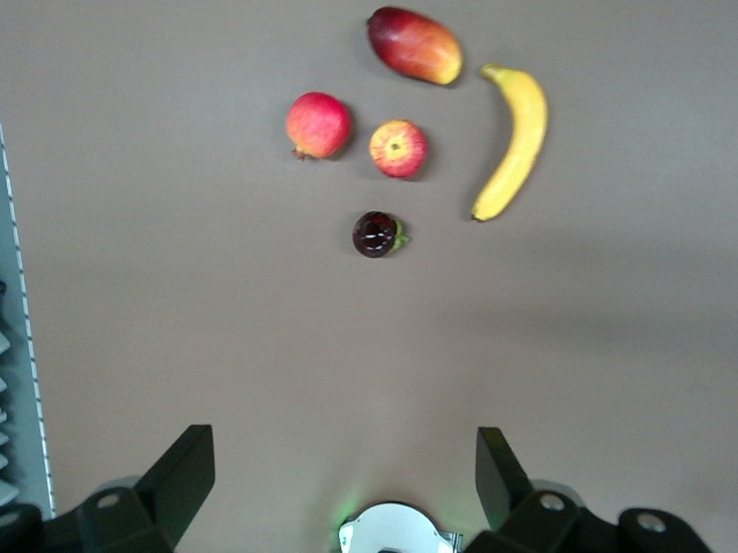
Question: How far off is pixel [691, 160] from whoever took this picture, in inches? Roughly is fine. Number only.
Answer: 21

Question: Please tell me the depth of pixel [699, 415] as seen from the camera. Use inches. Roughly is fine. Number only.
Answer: 24

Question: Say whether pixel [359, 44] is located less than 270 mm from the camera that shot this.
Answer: no

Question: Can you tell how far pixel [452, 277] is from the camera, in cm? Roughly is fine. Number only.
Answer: 63

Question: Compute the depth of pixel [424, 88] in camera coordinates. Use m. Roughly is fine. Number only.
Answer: 0.57

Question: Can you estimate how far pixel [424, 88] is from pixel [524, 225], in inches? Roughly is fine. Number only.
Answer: 9

